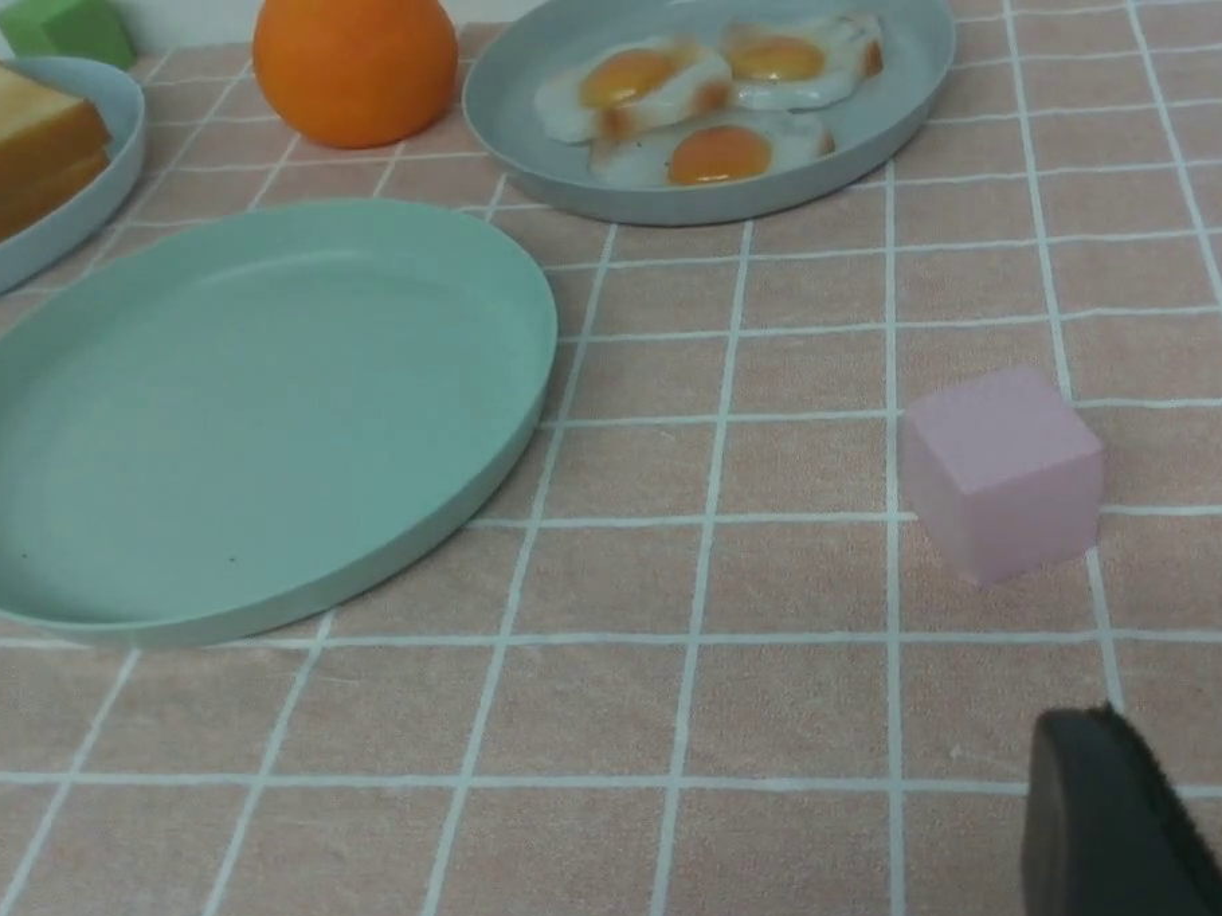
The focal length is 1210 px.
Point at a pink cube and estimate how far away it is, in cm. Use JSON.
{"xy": [1001, 472], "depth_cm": 27.1}
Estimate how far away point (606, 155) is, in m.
0.449
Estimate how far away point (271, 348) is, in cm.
39.3
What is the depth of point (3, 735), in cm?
29.9
